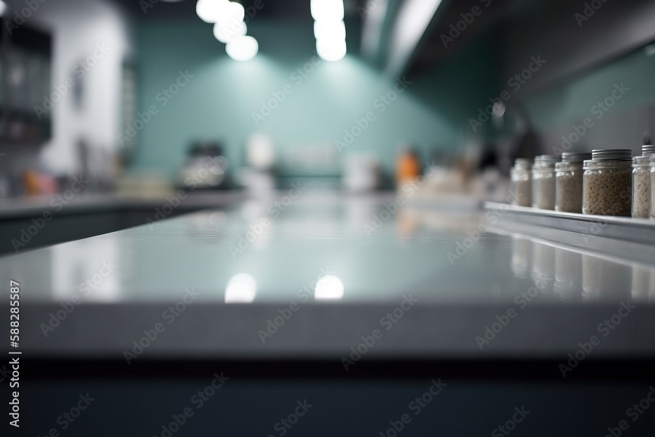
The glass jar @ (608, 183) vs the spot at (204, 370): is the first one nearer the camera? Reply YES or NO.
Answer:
NO
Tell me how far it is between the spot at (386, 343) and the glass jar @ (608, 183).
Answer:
About 48.5 cm.
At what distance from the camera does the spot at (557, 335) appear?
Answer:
I'd estimate 90.2 cm.
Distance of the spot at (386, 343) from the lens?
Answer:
About 91.0 cm from the camera.
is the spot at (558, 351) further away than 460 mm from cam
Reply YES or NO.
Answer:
YES
